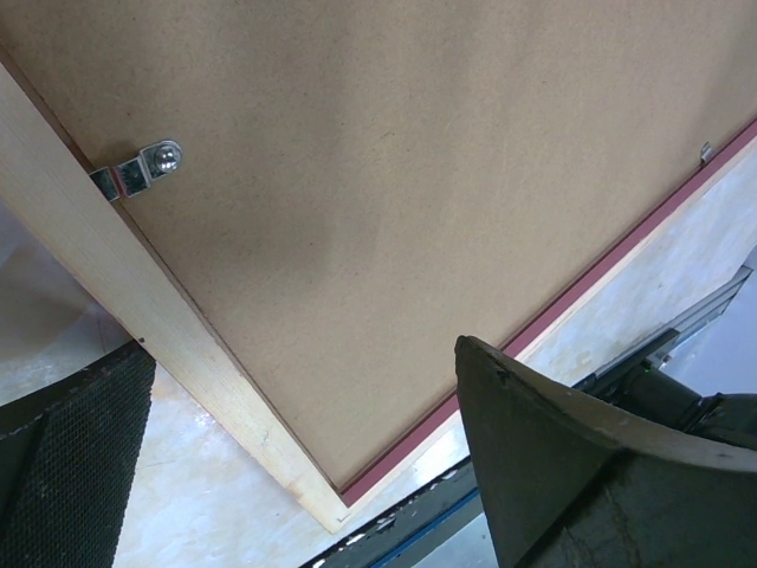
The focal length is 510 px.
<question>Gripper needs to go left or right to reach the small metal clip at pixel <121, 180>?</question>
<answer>Left.</answer>
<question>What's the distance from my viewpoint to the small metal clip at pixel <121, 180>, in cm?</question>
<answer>11.5 centimeters.</answer>
